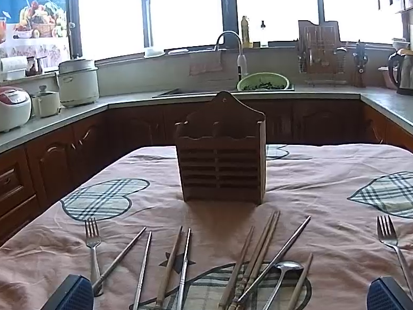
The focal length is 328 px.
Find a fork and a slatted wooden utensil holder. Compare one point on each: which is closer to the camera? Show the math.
Fork: at (93, 248), depth ≈ 42.0 cm
Slatted wooden utensil holder: at (221, 161), depth ≈ 51.8 cm
Compare the depths: 42.0 < 51.8
Closer: fork
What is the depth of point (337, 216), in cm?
46.5
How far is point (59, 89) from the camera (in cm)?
181.7
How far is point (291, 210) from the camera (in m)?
0.495
